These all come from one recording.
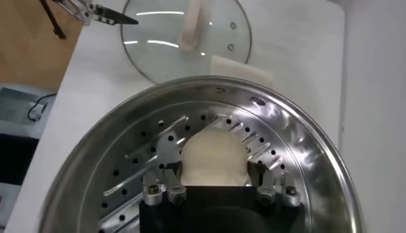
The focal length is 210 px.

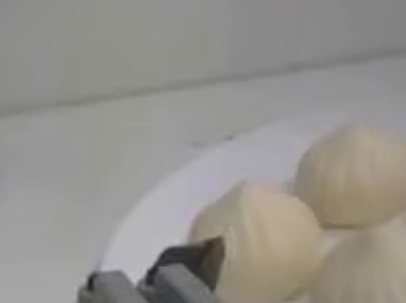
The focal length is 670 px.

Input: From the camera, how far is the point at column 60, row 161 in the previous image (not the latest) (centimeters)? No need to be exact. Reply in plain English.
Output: The point at column 60, row 161 in the previous image (not the latest) has a depth from the camera of 35 cm.
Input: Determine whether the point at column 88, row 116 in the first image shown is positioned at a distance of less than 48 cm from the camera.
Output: yes
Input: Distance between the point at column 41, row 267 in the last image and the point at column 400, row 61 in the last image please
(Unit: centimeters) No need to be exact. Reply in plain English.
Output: Measured in 3D, the distance from the point at column 41, row 267 in the last image to the point at column 400, row 61 in the last image is 42 cm.
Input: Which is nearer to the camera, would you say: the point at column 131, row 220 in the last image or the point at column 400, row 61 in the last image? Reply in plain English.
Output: Of the point at column 131, row 220 in the last image and the point at column 400, row 61 in the last image, the lower depth value goes to the point at column 131, row 220 in the last image.
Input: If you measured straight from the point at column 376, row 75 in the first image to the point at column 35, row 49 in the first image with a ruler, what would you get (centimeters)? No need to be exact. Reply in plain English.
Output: The real-world distance between the point at column 376, row 75 in the first image and the point at column 35, row 49 in the first image is approximately 143 cm.
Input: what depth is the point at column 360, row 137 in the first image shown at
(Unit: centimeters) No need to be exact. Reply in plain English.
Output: Relative to the camera, the point at column 360, row 137 in the first image shown sits at a depth of 43 cm.
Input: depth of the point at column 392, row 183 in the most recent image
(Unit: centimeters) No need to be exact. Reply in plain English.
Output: The distance from the camera to the point at column 392, row 183 in the most recent image is 39 cm.
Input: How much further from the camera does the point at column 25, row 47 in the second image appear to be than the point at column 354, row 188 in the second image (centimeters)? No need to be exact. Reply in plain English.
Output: The front-to-back separation from the point at column 354, row 188 in the second image back to the point at column 25, row 47 in the second image is 31 cm.
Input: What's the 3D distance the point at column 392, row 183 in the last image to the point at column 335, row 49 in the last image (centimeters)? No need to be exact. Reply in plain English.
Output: Between the point at column 392, row 183 in the last image and the point at column 335, row 49 in the last image, the distance is 32 cm.
